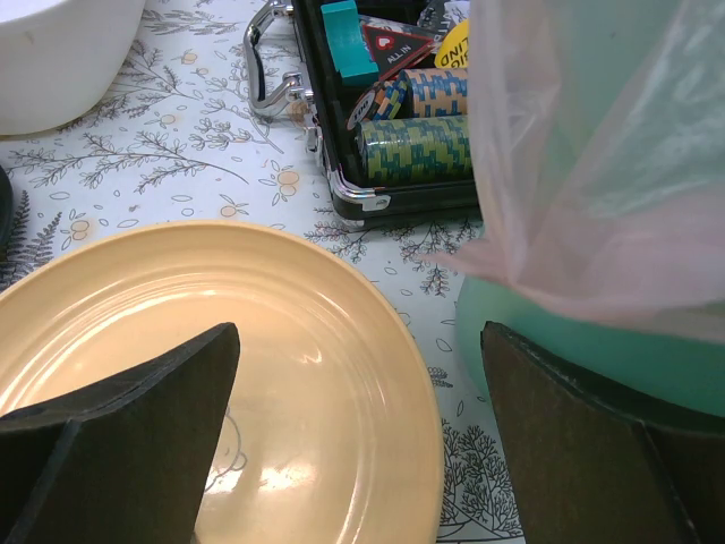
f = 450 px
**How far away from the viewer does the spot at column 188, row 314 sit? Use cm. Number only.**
21.0

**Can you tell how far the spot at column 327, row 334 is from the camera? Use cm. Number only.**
20.8

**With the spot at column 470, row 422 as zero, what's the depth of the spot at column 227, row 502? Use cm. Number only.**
-2.9

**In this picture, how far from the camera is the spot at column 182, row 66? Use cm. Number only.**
31.8

